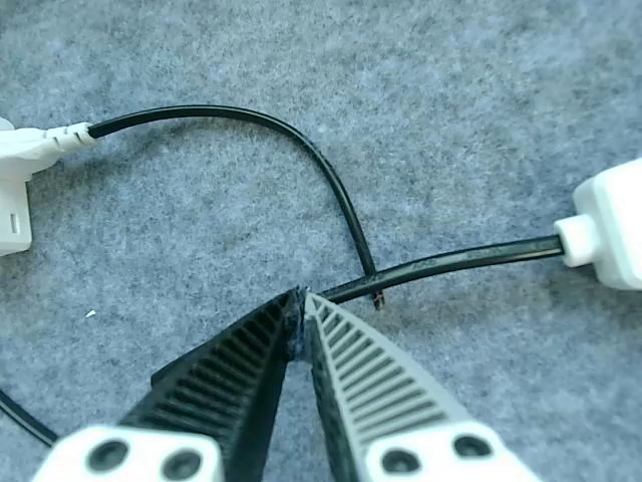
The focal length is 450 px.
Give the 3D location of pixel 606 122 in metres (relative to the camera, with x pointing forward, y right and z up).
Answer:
(0.120, 0.075, 0.032)

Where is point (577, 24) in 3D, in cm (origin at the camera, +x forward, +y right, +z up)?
(12.3, 7.0, 6.0)

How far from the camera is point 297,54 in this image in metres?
0.14

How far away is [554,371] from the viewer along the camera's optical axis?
120 millimetres

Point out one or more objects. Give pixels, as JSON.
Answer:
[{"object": "black cord", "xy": [451, 263]}]

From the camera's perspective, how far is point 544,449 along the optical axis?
119 mm

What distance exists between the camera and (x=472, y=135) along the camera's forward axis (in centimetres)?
12.8

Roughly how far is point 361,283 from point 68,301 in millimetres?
106

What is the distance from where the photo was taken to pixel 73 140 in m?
0.14

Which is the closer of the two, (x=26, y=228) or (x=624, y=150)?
(x=624, y=150)

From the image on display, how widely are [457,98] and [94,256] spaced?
12.9 cm

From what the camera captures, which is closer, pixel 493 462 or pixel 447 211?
pixel 493 462

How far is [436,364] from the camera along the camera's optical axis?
0.419 ft

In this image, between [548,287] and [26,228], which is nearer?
[548,287]

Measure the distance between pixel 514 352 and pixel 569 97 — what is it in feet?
0.23

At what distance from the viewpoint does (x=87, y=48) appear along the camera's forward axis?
165 millimetres

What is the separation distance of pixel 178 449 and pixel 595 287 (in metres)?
0.11

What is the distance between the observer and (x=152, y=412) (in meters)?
0.09
